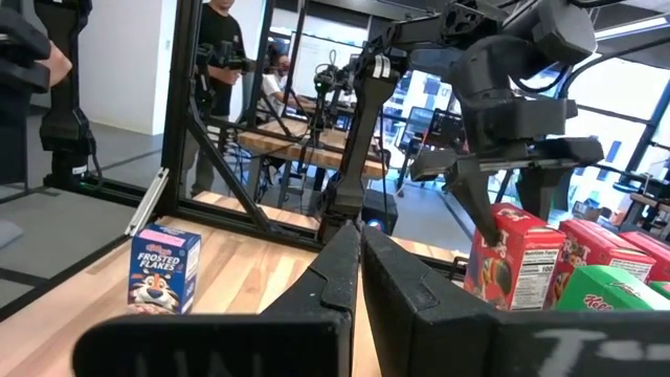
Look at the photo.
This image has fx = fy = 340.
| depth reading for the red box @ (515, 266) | 31 cm |
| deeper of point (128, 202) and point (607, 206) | point (607, 206) |
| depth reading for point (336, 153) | 168 cm |
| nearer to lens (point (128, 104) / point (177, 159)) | point (177, 159) |
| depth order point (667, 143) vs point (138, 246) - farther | point (667, 143) |
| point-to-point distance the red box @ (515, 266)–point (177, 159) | 63 cm |
